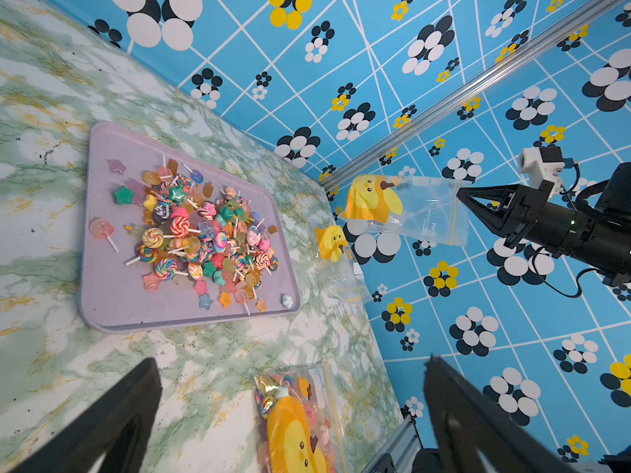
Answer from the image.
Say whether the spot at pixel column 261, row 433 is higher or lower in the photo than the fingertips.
Lower

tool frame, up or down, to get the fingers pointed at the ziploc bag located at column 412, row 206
Down

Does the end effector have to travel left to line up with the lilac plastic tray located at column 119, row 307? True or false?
True

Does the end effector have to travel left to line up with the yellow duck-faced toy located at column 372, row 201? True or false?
False

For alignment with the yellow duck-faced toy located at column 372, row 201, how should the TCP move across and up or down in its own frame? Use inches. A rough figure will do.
6 in to the right, 4 in down

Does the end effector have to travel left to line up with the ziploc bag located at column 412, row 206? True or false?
False

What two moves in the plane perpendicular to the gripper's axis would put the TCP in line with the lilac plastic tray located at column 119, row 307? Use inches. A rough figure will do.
7 in to the left, 5 in down

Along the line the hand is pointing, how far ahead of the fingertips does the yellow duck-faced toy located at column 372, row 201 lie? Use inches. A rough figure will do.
15 in

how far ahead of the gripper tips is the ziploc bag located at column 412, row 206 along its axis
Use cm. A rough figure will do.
36 cm

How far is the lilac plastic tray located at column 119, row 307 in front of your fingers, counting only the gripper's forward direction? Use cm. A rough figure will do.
16 cm

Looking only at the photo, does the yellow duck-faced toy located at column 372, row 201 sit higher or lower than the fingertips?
Higher

